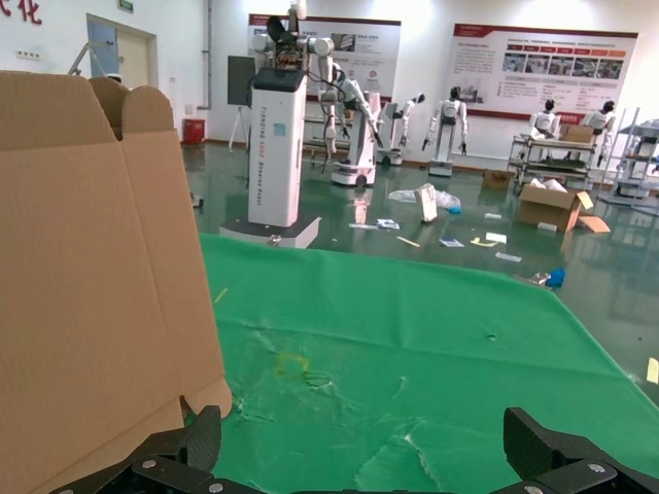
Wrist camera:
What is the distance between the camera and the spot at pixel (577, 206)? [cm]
Close to 406.8 centimetres.
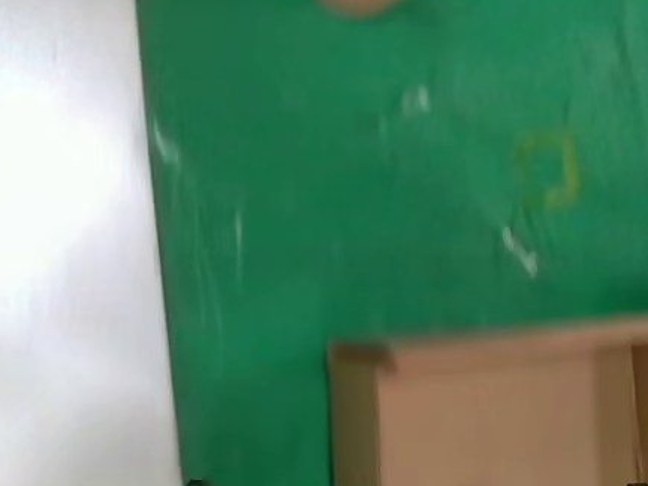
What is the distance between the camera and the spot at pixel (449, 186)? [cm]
Close to 27.4 centimetres.
